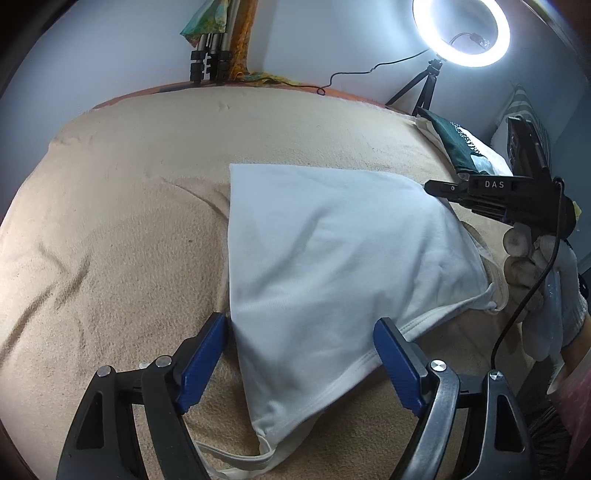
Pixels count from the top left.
The extra depth of the surface at (337, 74) over the surface at (290, 129) is 15.7 cm.
The extra depth of the surface at (428, 229) over the surface at (362, 413) is 5.8 cm.
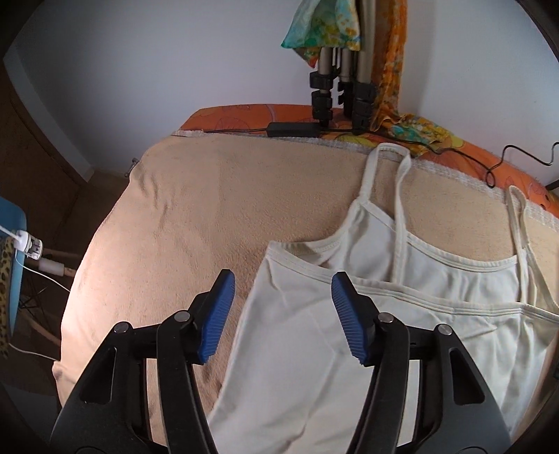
The extra depth of the surface at (399, 221) over the surface at (228, 393) is 4.9 cm.
The extra depth of the surface at (250, 137) over the surface at (190, 218) is 5.1 cm.
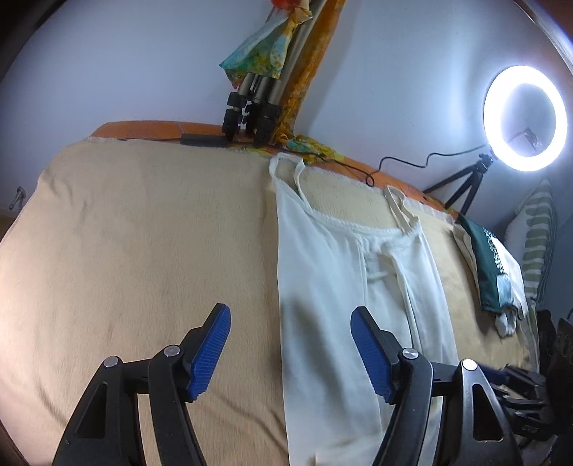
The extra depth of the surface at (209, 150) over the surface at (158, 204) is 8.2 cm.
The extra depth of the surface at (324, 156) over the surface at (211, 88) is 8.1 cm.
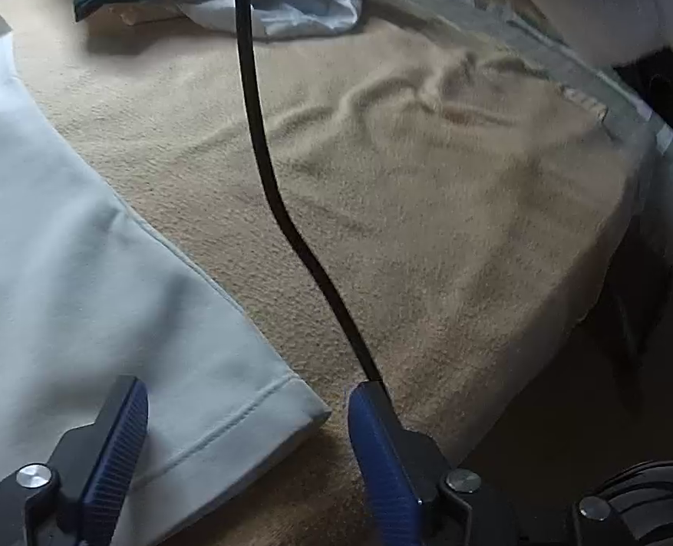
The extra depth of the surface at (189, 74) over the surface at (189, 204) is 6.8 cm.
The extra depth of the surface at (325, 87) over the surface at (189, 417) is 14.6 cm.
